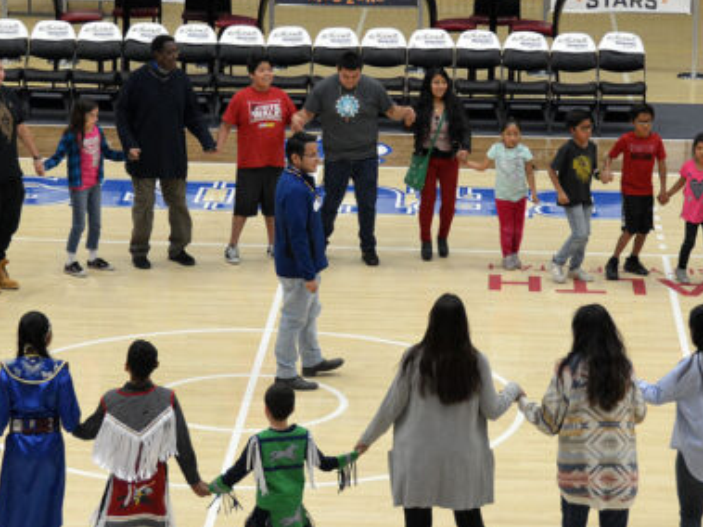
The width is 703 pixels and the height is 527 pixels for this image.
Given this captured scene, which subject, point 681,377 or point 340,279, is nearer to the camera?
point 681,377

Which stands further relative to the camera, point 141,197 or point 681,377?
point 141,197

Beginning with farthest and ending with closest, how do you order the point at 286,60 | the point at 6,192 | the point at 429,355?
the point at 286,60, the point at 6,192, the point at 429,355

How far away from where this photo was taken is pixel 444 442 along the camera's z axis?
31.3 feet

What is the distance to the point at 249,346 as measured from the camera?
46.8 ft

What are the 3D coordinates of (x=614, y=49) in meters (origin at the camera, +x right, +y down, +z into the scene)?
(2.69, -2.19, 21.48)

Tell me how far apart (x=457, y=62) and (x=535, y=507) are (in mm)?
10594

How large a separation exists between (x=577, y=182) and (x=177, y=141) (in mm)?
3033

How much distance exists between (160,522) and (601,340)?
2247 mm

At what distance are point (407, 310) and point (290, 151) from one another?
260cm

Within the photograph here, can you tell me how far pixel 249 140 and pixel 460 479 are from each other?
265 inches

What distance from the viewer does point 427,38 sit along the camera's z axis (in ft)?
70.9

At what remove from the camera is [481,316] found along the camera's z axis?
49.2 ft

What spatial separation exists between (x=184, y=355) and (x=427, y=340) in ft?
15.3

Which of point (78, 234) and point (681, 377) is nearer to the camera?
point (681, 377)

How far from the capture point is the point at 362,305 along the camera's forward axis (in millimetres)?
15234

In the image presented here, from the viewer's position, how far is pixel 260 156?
16.0m

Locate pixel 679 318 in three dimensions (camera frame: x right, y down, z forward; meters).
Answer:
(2.36, 0.39, 15.05)

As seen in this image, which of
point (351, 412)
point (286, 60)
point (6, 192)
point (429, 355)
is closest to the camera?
point (429, 355)

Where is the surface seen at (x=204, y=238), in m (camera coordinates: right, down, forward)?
(-1.21, -0.20, 17.31)

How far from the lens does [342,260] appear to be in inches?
653

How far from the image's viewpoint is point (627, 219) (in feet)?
51.9

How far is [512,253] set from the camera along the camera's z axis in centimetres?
1635
